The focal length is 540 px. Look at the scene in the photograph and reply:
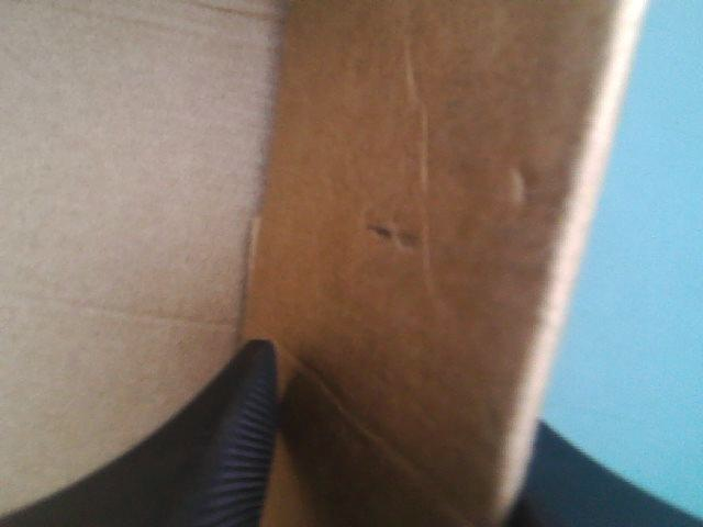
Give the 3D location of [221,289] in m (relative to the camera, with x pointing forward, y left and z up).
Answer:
(0.157, 0.037, -0.015)

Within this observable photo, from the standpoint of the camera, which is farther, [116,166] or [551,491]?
[116,166]

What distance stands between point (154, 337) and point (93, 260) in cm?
2.7

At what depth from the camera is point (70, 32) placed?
0.15 meters

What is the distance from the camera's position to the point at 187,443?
0.08 m

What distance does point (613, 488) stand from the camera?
0.226 feet

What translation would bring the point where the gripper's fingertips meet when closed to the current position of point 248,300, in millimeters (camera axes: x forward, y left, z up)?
(33, 30, 14)

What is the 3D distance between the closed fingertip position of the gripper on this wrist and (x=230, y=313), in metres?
0.05

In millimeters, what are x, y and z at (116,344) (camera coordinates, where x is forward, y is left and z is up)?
(155, 66, -30)

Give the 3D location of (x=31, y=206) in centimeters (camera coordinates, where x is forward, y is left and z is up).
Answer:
(15.0, 8.7, 0.9)

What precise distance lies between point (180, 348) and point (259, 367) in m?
0.06

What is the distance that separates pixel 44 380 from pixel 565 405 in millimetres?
161

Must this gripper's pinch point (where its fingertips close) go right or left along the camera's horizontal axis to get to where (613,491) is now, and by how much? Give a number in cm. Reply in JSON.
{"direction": "right", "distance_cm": 3.1}

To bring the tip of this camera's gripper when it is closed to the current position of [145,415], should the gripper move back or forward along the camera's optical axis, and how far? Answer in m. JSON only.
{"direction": "forward", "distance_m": 0.035}

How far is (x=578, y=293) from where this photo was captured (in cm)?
18.2

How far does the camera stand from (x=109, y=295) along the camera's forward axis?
15.4 centimetres

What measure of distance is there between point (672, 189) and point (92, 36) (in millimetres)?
186

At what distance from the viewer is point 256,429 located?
0.319 ft

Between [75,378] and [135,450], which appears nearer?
[135,450]

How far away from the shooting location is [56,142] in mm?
150

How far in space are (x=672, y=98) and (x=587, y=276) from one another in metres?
0.07

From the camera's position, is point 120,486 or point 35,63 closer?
point 120,486

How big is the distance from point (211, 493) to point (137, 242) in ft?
0.33

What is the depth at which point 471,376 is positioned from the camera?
2.82 inches

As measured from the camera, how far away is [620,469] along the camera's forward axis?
0.19 metres
